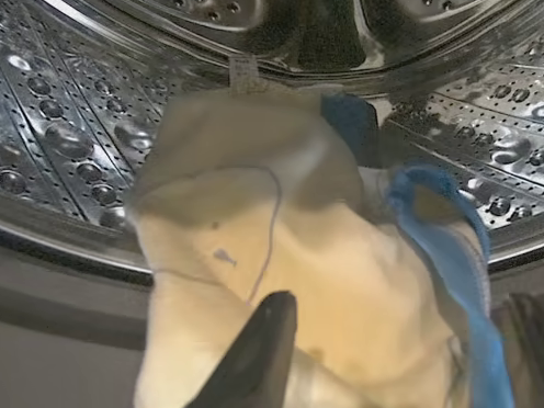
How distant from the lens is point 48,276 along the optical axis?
0.627 ft

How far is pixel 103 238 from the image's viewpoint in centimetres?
21.8

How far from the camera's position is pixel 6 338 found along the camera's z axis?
0.550 feet

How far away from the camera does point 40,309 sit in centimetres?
18.0
